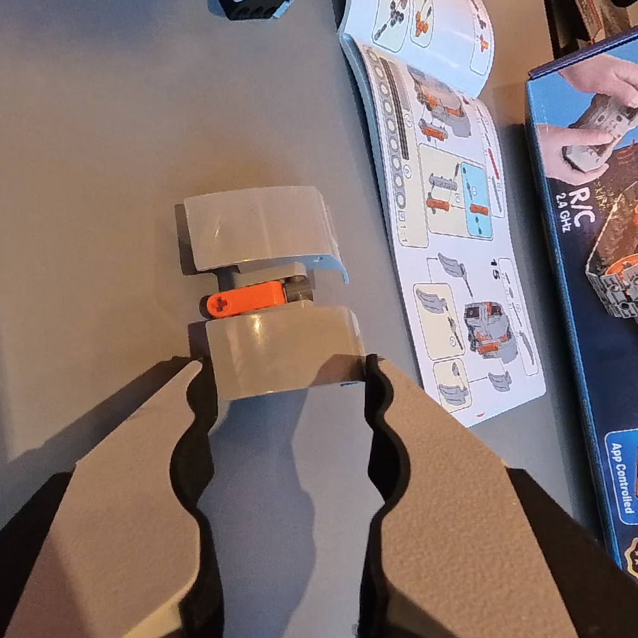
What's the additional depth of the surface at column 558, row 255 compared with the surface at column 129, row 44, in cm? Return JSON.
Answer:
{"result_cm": 15.3}
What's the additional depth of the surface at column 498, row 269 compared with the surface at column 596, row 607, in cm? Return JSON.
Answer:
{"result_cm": 24.3}
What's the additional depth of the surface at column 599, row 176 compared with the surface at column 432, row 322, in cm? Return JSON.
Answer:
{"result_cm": 7.7}
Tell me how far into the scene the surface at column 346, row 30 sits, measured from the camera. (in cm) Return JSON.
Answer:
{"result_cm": 25.5}
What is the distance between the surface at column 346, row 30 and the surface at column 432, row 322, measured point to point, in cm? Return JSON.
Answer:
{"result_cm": 13.5}
